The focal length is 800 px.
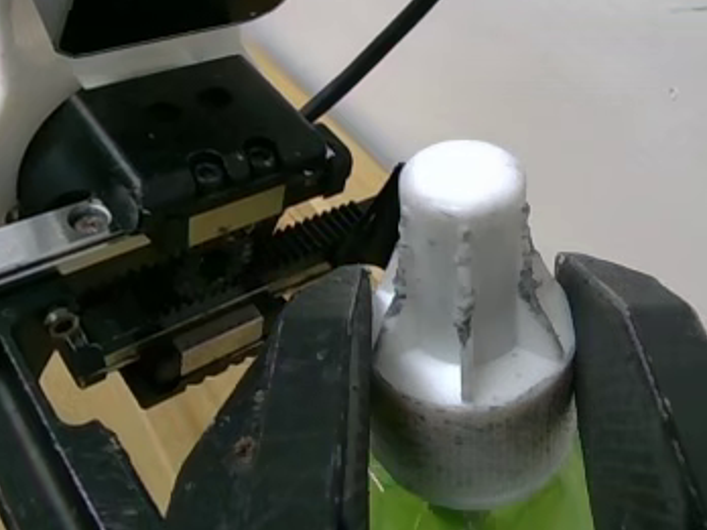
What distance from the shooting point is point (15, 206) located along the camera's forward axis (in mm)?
151

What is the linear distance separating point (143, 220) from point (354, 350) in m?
0.06

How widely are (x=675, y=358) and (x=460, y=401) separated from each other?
2.4 centimetres

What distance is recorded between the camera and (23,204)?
0.487 ft

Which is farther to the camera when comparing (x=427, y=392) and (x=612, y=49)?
(x=612, y=49)

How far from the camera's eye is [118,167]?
128 millimetres

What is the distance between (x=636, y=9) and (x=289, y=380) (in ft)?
0.94

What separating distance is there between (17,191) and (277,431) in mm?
102

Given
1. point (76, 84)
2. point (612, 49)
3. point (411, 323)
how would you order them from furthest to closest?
point (612, 49)
point (76, 84)
point (411, 323)

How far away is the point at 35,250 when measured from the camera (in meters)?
0.12

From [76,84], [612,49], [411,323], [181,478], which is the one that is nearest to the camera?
[181,478]

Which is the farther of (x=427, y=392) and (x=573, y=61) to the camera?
(x=573, y=61)

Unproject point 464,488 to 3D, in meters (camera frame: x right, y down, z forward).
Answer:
(0.013, 0.026, 0.095)

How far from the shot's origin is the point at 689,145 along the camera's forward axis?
1.016 feet

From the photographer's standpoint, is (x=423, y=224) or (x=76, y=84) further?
(x=76, y=84)

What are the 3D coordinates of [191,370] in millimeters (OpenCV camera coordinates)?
(-31, 20, 156)

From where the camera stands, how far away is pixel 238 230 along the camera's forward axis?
144 millimetres

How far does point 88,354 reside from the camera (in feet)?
0.45

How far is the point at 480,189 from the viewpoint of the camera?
81 mm

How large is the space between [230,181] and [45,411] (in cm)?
4.5

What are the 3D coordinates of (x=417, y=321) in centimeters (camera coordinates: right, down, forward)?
(0.7, 0.6, 8.9)

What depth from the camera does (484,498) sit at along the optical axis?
3.75 inches
